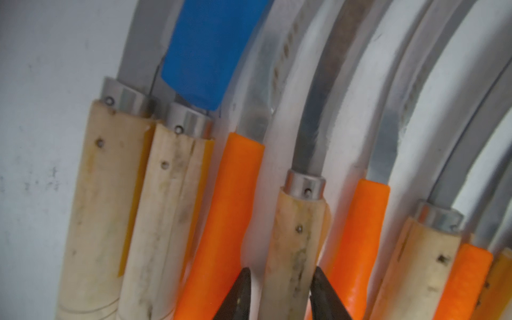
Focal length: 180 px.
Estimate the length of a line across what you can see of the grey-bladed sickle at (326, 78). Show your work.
True size ≈ 1.5 cm
Edges: (314, 74), (347, 87)
Apparent size = √((347 − 314)² + (87 − 74)²) = 35 px
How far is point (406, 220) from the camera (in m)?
0.09
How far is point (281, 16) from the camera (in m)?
0.07
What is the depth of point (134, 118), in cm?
6.5
